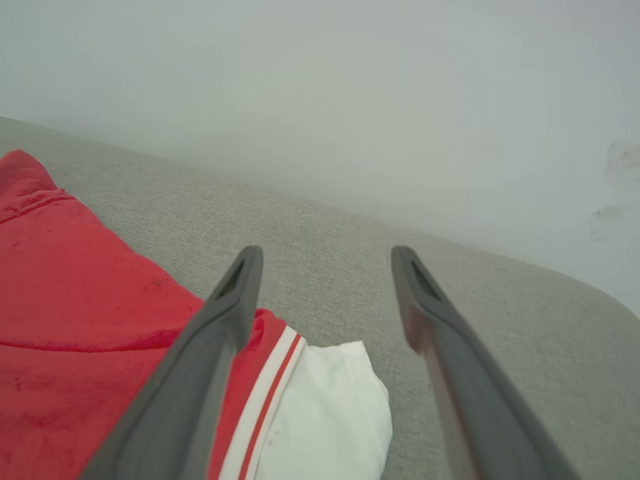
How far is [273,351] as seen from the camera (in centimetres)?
21.9

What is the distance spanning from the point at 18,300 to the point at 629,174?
0.710 metres

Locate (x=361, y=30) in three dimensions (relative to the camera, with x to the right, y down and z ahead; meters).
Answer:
(0.057, -0.294, 0.449)

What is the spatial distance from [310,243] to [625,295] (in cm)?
59.4

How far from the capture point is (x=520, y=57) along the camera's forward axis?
0.412m

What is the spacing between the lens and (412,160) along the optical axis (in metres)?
0.533

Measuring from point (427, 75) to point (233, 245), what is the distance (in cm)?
36.6

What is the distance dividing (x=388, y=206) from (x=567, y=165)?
0.276m

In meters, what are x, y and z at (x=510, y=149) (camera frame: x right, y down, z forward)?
(0.285, -0.136, 0.478)

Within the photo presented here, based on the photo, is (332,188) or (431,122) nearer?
(431,122)

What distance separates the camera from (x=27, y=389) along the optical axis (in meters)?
0.182

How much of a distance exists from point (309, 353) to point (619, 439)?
24.0 cm

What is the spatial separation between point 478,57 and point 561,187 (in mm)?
235

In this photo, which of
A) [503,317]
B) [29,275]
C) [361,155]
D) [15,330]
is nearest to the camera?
[15,330]

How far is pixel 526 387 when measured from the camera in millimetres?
248

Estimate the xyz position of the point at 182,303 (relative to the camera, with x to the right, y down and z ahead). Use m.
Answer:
(-0.102, 0.047, 0.241)

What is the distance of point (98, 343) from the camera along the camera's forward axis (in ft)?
0.678

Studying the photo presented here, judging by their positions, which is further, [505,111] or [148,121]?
[148,121]

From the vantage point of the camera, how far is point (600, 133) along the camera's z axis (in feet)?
1.413

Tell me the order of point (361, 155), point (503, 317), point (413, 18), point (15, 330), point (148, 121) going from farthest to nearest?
point (148, 121)
point (361, 155)
point (413, 18)
point (503, 317)
point (15, 330)

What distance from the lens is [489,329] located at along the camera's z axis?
0.952ft

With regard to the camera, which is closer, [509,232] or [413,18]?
[413,18]

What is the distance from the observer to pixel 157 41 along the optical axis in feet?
1.769
